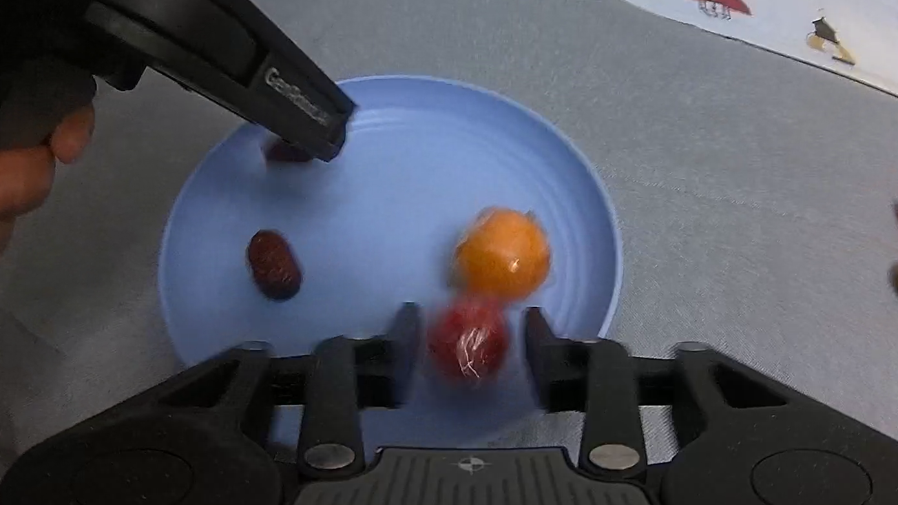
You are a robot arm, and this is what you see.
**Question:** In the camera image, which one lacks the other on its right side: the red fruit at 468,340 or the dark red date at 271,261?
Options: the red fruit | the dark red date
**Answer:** the red fruit

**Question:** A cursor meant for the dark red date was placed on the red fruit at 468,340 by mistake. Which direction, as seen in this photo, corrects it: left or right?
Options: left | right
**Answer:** left

